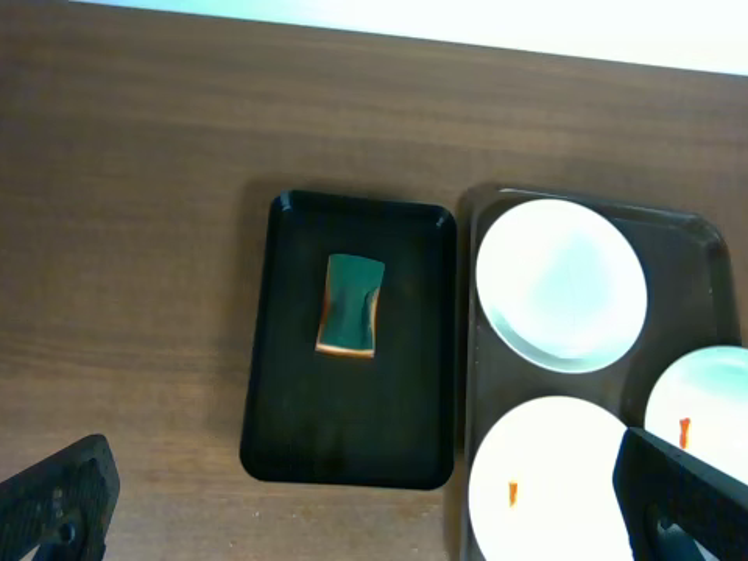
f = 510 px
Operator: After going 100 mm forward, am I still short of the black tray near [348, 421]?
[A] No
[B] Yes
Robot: [B]
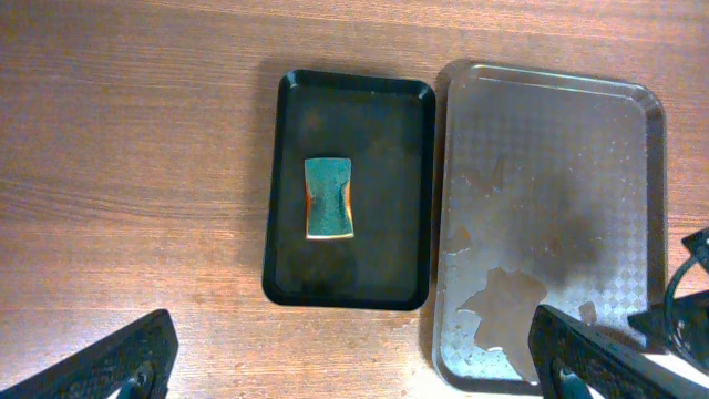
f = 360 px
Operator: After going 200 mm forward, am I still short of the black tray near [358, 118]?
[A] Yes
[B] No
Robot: [A]
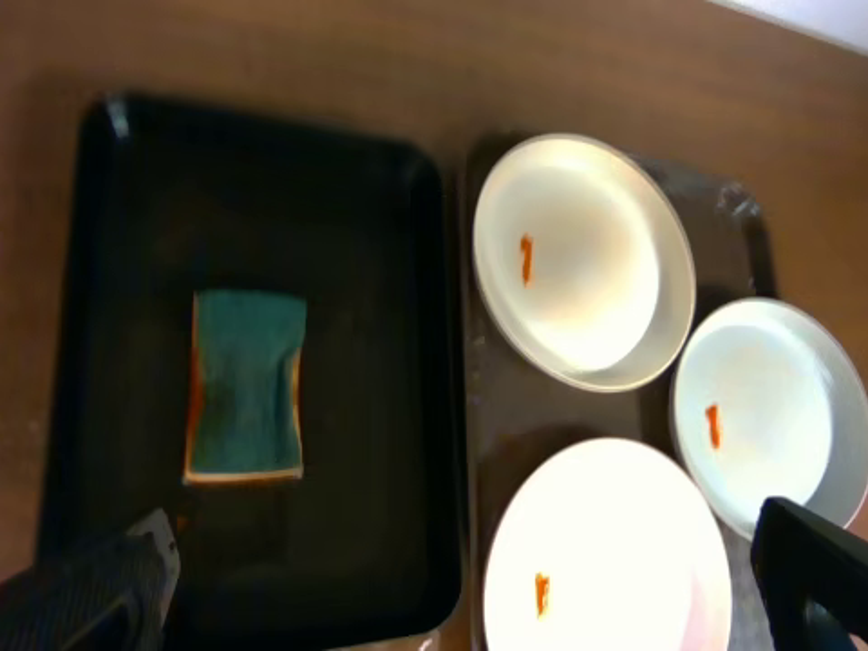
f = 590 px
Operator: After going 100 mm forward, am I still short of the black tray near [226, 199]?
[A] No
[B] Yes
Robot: [B]
